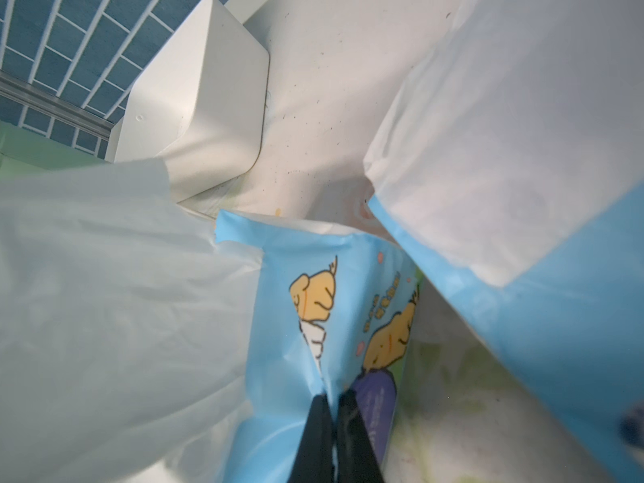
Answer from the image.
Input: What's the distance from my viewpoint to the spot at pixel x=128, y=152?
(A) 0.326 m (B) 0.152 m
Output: A
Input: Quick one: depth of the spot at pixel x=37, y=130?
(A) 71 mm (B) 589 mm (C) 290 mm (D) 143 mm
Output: B
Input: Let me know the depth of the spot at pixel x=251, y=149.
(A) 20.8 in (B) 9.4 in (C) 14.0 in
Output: B
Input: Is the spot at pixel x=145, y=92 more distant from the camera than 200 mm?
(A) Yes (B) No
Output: A
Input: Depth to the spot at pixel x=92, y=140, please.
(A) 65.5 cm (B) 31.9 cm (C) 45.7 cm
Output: A
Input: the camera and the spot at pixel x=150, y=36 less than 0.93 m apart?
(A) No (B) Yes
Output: B
